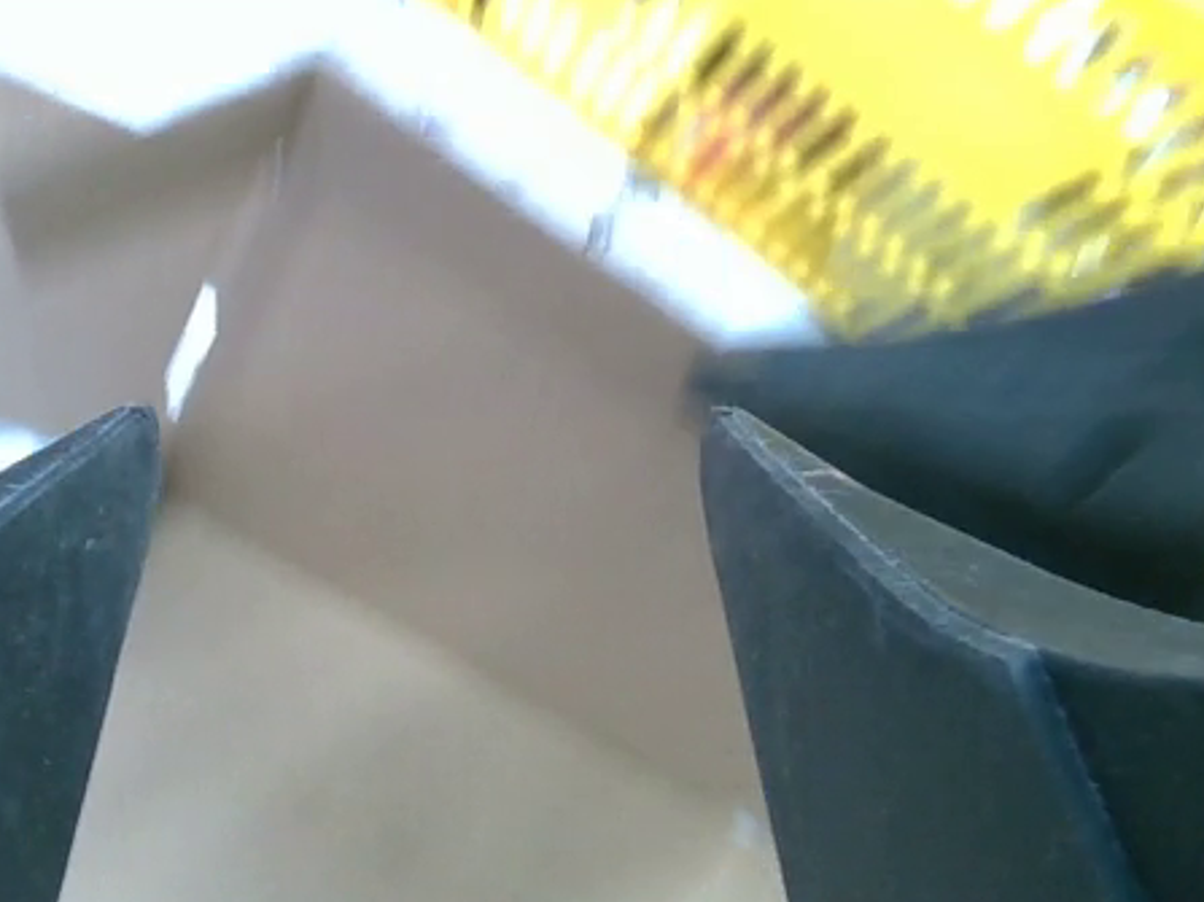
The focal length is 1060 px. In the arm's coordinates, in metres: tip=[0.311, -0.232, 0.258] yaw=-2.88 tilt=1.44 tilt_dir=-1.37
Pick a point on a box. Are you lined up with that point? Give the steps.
Box: at (429, 693)
Where the gripper would land if lowered vertically: (171, 724)
Offset right in the picture ≈ 0.089 m
Offset up in the picture ≈ 0.016 m
Picture right, in the arm's axes = (cos(yaw), sin(yaw)) = (cos(-2.88), sin(-2.88)) = (-0.966, -0.259)
Picture up, in the arm's axes = (-sin(yaw), cos(yaw)) = (0.259, -0.966)
Move = offset right * picture right + offset up * picture up = 0.089 * (-0.966, -0.259) + 0.016 * (0.259, -0.966) = (-0.082, -0.039) m
Target = tip + move = (0.311, -0.232) + (-0.082, -0.039) = (0.229, -0.271) m
Length of the move = sqrt((-0.082)^2 + (-0.039)^2) = 0.091 m
Lined up (within 0.02 m)? 0.091 >= 0.02, so no
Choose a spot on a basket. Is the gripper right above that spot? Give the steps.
Basket: at (957, 60)
Where the gripper would land if lowered vertically: (171, 724)
Offset right in the picture ≈ 0.232 m
Offset up in the picture ≈ 0.220 m
Picture right, in the arm's axes = (cos(yaw), sin(yaw)) = (cos(-2.88), sin(-2.88)) = (-0.966, -0.259)
Picture up, in the arm's axes = (-sin(yaw), cos(yaw)) = (0.259, -0.966)
Move = offset right * picture right + offset up * picture up = 0.232 * (-0.966, -0.259) + 0.220 * (0.259, -0.966) = (-0.167, -0.273) m
Target = tip + move = (0.311, -0.232) + (-0.167, -0.273) = (0.144, -0.505) m
Length of the move = sqrt((-0.167)^2 + (-0.273)^2) = 0.320 m
Lined up (within 0.02 m)? 0.320 >= 0.02, so no
